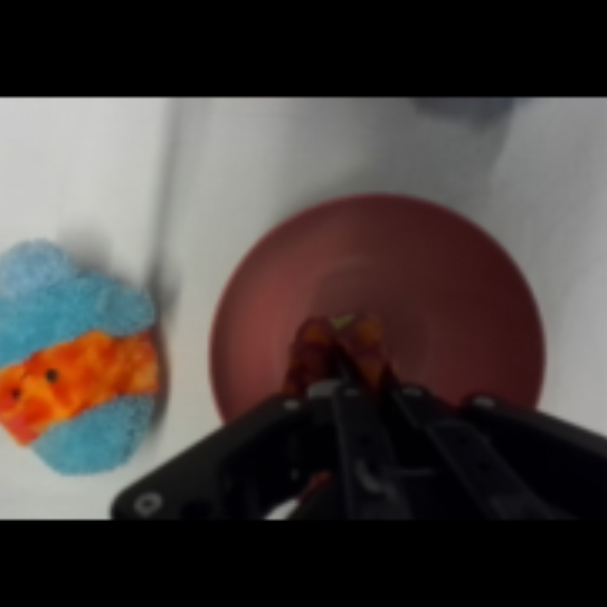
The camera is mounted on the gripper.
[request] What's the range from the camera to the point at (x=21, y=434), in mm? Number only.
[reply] 231
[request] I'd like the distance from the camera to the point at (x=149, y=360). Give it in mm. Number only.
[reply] 253
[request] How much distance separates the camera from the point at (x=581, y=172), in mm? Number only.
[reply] 264
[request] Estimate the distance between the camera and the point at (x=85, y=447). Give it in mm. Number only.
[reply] 227
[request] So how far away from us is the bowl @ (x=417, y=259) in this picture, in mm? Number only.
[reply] 254
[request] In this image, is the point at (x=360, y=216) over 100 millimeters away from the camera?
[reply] yes
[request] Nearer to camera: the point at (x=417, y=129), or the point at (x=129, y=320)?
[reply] point at (x=129, y=320)
